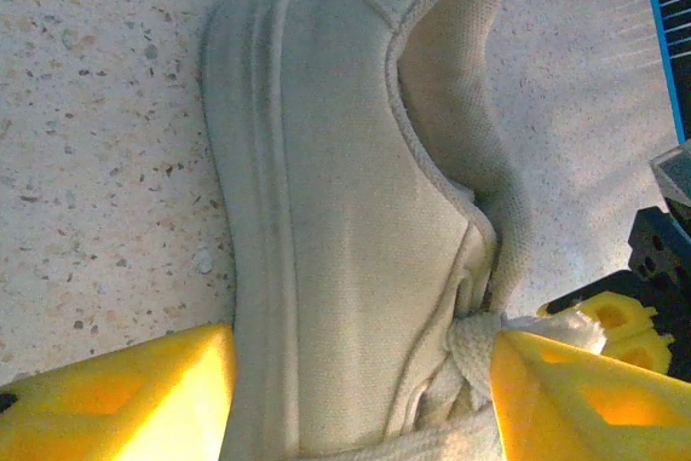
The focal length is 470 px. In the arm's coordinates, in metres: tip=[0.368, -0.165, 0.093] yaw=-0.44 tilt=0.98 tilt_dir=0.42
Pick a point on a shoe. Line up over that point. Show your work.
Shoe: pixel (355, 145)
Where the gripper would land: (188, 325)
Error right in the picture ≈ 0.013 m
Error up in the picture ≈ 0.049 m
Picture right, in the arm's axes = (cos(yaw), sin(yaw)) = (cos(-0.44), sin(-0.44)) = (0.905, -0.426)
Picture up, in the arm's axes = (-sin(yaw), cos(yaw)) = (0.426, 0.905)
Move = error right * picture right + error up * picture up = 0.013 * (0.905, -0.426) + 0.049 * (0.426, 0.905) = (0.033, 0.039) m
Goal = tip + move = (0.368, -0.165) + (0.033, 0.039) = (0.401, -0.126) m
Distance to move = sqrt(0.033^2 + 0.039^2) = 0.051 m
Lined up before the move (within 0.02 m)? 0.051 >= 0.02, so no
